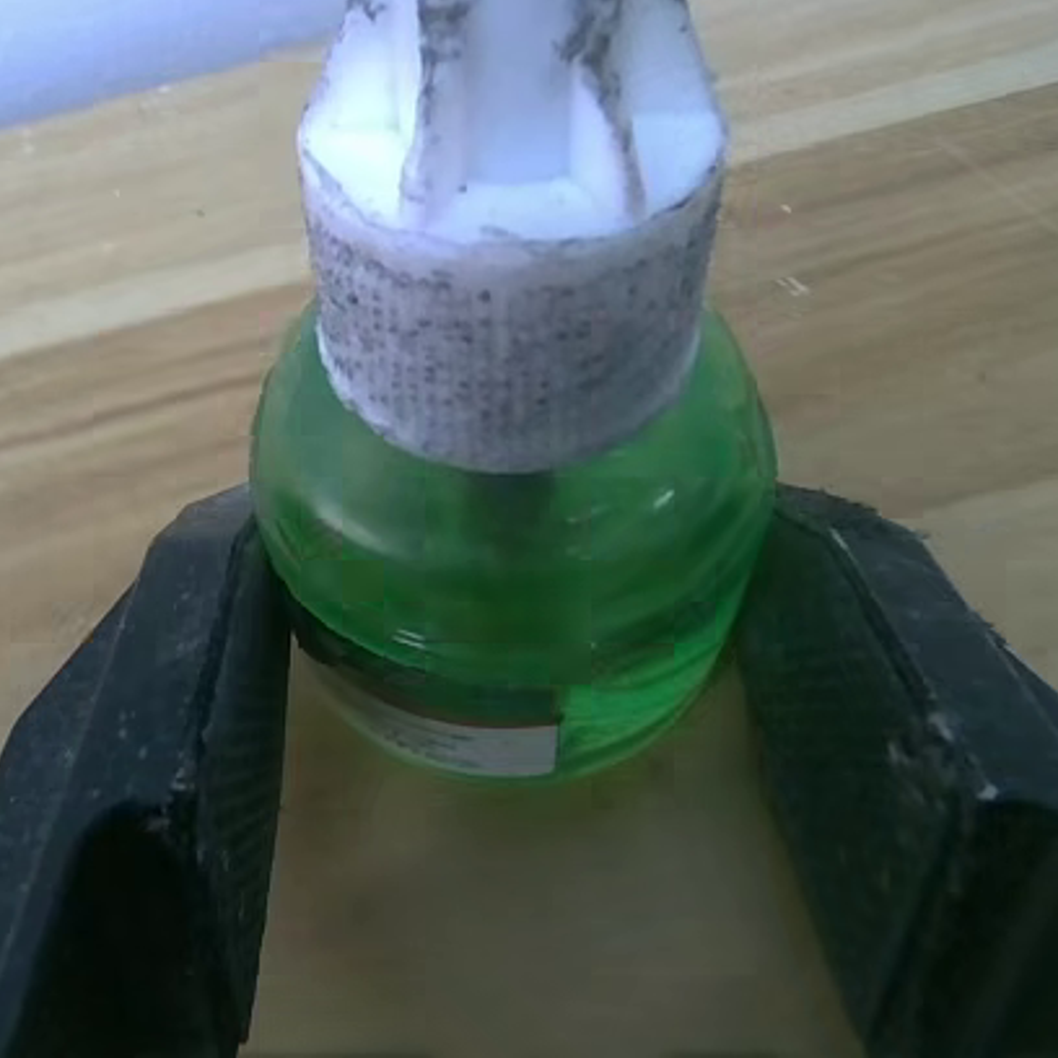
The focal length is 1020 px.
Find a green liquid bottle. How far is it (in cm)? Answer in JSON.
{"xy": [504, 623], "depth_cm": 7.1}
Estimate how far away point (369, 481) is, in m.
0.069
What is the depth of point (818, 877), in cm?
7.7
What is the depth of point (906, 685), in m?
0.063
